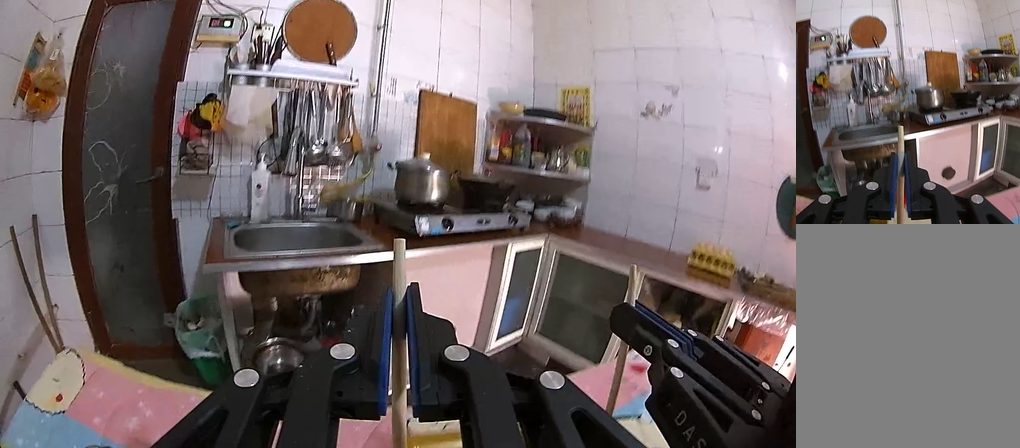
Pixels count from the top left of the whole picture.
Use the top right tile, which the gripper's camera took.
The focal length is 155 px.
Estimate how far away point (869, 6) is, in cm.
130.5
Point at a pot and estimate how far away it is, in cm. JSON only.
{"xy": [929, 98], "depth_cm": 120.3}
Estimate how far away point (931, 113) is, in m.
1.141
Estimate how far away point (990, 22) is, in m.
1.618
